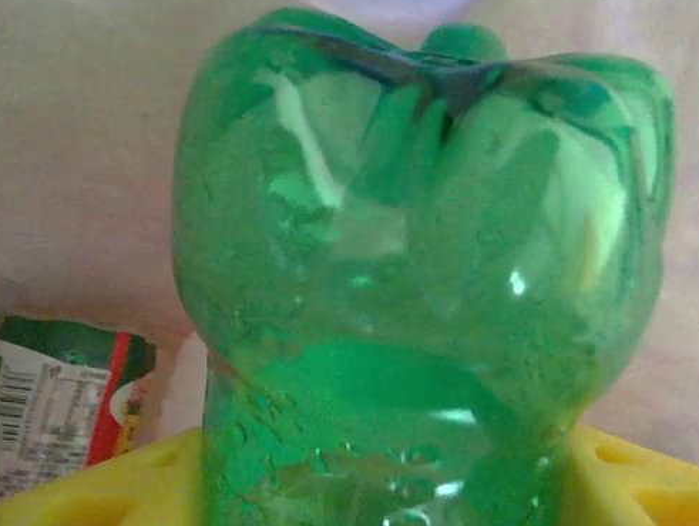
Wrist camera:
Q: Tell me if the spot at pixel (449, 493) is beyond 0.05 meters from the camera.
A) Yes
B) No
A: A)
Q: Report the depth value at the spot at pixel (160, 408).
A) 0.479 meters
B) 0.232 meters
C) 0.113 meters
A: B)
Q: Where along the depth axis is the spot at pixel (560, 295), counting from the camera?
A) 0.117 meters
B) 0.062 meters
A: B)
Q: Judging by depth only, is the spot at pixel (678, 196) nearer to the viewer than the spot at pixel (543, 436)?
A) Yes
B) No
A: B)
